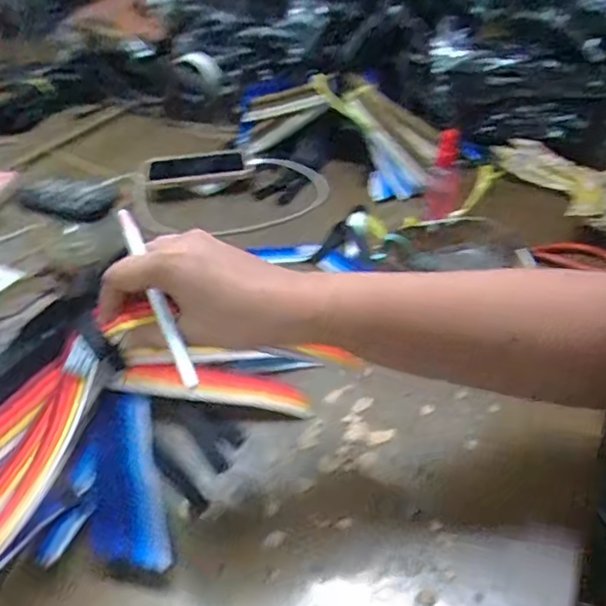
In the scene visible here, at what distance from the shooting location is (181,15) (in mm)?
991

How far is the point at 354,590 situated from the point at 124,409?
0.231 meters

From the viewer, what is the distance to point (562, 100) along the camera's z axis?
750 millimetres

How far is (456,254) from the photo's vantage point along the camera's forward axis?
62.3cm

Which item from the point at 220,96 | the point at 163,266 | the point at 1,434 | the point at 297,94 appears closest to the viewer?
the point at 163,266

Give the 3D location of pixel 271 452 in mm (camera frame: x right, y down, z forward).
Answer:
(-25, 120, 453)

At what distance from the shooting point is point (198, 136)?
1023 millimetres

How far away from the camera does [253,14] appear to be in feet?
3.070

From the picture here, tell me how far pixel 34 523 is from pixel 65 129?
883 millimetres

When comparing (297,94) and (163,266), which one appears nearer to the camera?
(163,266)

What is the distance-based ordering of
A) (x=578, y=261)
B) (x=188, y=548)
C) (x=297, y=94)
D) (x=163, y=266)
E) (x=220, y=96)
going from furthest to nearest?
(x=220, y=96) → (x=297, y=94) → (x=578, y=261) → (x=188, y=548) → (x=163, y=266)

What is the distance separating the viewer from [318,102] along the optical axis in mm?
777

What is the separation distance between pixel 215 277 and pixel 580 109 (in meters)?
0.664

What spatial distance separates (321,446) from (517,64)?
57.1 centimetres

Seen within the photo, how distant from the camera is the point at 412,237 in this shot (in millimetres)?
618

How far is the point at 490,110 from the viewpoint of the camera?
2.619ft

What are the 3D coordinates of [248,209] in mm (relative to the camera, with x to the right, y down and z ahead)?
(-76, -130, 784)

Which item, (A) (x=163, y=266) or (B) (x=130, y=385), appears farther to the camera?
(B) (x=130, y=385)

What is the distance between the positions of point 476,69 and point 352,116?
6.97 inches

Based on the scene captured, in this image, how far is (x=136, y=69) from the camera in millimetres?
1004

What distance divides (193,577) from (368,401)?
19.4cm

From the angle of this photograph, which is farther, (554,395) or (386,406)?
(386,406)

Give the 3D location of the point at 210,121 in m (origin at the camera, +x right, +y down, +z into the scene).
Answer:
(-0.163, -0.321, 0.999)
